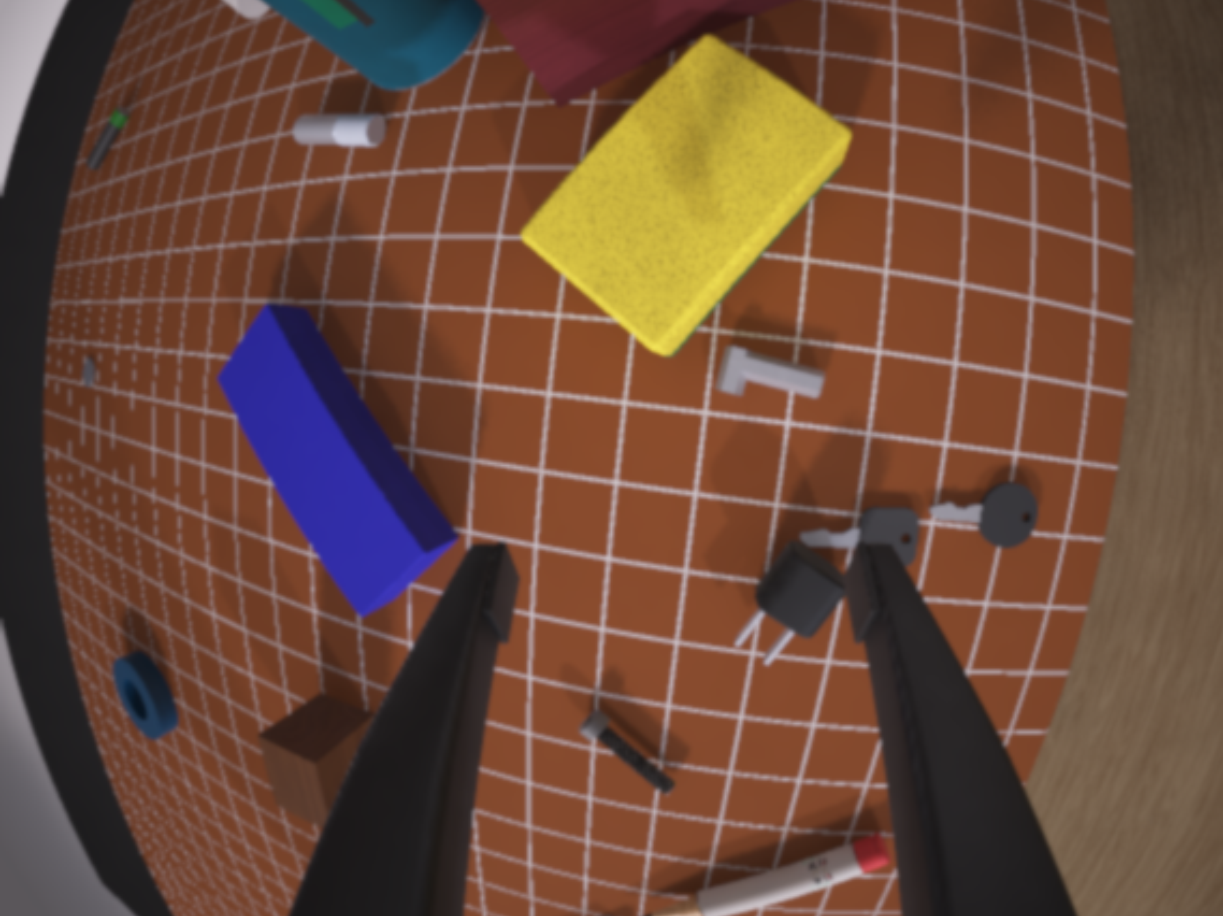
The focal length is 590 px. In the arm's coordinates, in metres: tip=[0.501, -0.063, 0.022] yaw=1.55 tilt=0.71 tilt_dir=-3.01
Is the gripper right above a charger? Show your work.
Charger: pixel (796, 594)
Where the gripper would land if lowered vertically: (711, 496)
Gap right in the picture: about 0.031 m
Gap up in the picture: about -0.027 m
Picture right, in the arm's axes = (cos(yaw), sin(yaw)) = (cos(1.55), sin(1.55)) = (0.021, 1.000)
Picture up, in the arm's axes = (-sin(yaw), cos(yaw)) = (-1.000, 0.021)
Move = gap right * picture right + gap up * picture up = 0.031 * (0.021, 1.000) + (-0.027) * (-1.000, 0.021) = (0.028, 0.030) m
New position = tip + move = (0.501, -0.063) + (0.028, 0.030) = (0.529, -0.033) m
Length of the move = sqrt(0.028^2 + 0.030^2) = 0.041 m
Lined up (within 0.02 m)? 0.041 >= 0.02, so no
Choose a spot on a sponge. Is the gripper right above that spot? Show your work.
Sponge: pixel (688, 192)
Where the gripper would land if lowered vertically: (711, 496)
Gap right in the picture: about -0.004 m
Gap up in the picture: about 0.100 m
Picture right, in the arm's axes = (cos(yaw), sin(yaw)) = (cos(1.55), sin(1.55)) = (0.021, 1.000)
Picture up, in the arm's axes = (-sin(yaw), cos(yaw)) = (-1.000, 0.021)
Move = gap right * picture right + gap up * picture up = -0.004 * (0.021, 1.000) + 0.100 * (-1.000, 0.021) = (-0.100, -0.002) m
New position = tip + move = (0.501, -0.063) + (-0.100, -0.002) = (0.401, -0.065) m
Length of the move = sqrt((-0.100)^2 + (-0.002)^2) = 0.100 m
Lined up (within 0.02 m)? 0.100 >= 0.02, so no
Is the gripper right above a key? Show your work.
Key: pixel (875, 532)
Where the gripper would land if lowered vertically: (711, 496)
Gap right in the picture: about 0.059 m
Gap up in the picture: about -0.012 m
Picture right, in the arm's axes = (cos(yaw), sin(yaw)) = (cos(1.55), sin(1.55)) = (0.021, 1.000)
Picture up, in the arm's axes = (-sin(yaw), cos(yaw)) = (-1.000, 0.021)
Move = gap right * picture right + gap up * picture up = 0.059 * (0.021, 1.000) + (-0.012) * (-1.000, 0.021) = (0.013, 0.059) m
New position = tip + move = (0.501, -0.063) + (0.013, 0.059) = (0.514, -0.004) m
Length of the move = sqrt(0.013^2 + 0.059^2) = 0.060 m
Lined up (within 0.02 m)? 0.060 >= 0.02, so no
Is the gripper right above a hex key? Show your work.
Hex key: pixel (766, 373)
Where the gripper would land if lowered vertically: (711, 496)
Gap right in the picture: about 0.019 m
Gap up in the picture: about 0.044 m
Picture right, in the arm's axes = (cos(yaw), sin(yaw)) = (cos(1.55), sin(1.55)) = (0.021, 1.000)
Picture up, in the arm's axes = (-sin(yaw), cos(yaw)) = (-1.000, 0.021)
Move = gap right * picture right + gap up * picture up = 0.019 * (0.021, 1.000) + 0.044 * (-1.000, 0.021) = (-0.044, 0.020) m
New position = tip + move = (0.501, -0.063) + (-0.044, 0.020) = (0.457, -0.043) m
Length of the move = sqrt((-0.044)^2 + 0.020^2) = 0.048 m
Lined up (within 0.02 m)? 0.048 >= 0.02, so no
